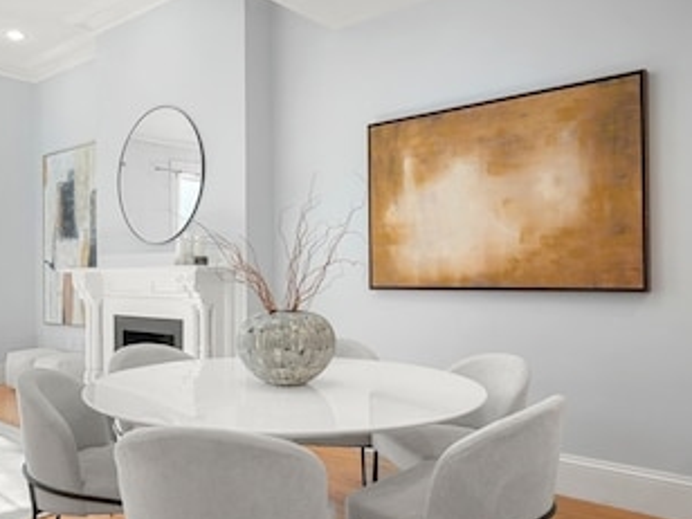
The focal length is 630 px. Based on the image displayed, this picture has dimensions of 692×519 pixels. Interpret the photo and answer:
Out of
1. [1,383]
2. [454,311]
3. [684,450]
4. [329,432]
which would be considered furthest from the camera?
[1,383]

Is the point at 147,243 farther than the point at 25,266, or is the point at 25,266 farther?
the point at 25,266

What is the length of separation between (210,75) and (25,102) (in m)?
3.14

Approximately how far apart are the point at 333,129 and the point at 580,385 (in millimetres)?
1978

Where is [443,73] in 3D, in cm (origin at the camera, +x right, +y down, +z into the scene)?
(50, -99, 344)

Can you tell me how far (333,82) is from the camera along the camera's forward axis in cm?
385

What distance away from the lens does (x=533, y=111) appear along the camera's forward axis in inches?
121

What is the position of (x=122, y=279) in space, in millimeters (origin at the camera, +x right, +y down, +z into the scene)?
(-1570, 142, 4248)

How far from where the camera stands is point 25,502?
278 cm

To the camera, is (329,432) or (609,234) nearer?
(329,432)

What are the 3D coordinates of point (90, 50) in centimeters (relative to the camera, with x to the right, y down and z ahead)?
(-229, -185, 546)

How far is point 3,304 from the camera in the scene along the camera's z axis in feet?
19.2

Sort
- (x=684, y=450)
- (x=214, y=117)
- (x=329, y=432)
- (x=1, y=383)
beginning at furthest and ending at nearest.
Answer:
1. (x=1, y=383)
2. (x=214, y=117)
3. (x=684, y=450)
4. (x=329, y=432)

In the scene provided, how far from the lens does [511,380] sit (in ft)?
7.47

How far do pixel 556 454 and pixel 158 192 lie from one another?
11.0ft

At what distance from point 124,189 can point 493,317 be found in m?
2.79

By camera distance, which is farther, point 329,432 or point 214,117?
point 214,117

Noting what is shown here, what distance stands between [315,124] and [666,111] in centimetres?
190

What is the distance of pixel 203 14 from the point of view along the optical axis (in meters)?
4.10

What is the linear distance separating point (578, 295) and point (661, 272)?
35cm

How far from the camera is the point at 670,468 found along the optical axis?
278 cm

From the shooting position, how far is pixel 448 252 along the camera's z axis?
3.34 metres

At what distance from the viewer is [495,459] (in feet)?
4.87
